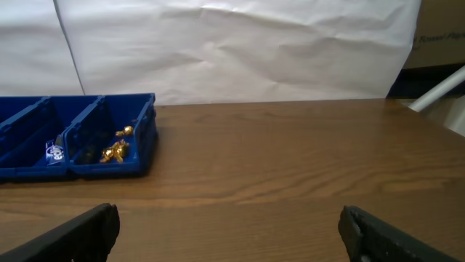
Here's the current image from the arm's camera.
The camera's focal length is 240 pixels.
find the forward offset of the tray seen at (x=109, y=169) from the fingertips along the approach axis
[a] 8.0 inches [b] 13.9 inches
a

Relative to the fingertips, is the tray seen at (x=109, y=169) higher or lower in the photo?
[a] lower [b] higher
b

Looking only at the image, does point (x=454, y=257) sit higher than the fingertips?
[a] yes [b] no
b

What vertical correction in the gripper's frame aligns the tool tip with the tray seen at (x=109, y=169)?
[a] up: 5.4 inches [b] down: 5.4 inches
b

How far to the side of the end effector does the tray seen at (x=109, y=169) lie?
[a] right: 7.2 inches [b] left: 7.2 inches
b

